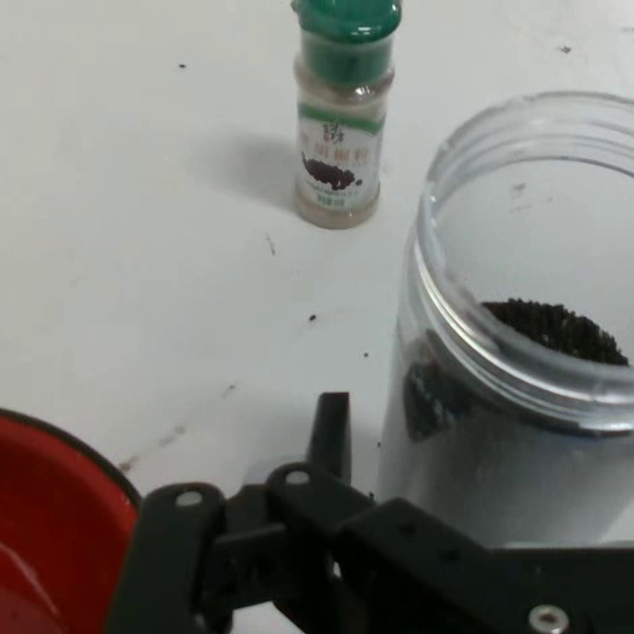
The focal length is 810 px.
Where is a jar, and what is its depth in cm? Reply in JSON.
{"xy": [343, 70], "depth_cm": 29.1}
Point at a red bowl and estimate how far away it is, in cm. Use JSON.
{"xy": [53, 511], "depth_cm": 24.0}
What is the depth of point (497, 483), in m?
0.161
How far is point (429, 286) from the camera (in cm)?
13.9
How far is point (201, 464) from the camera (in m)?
0.297
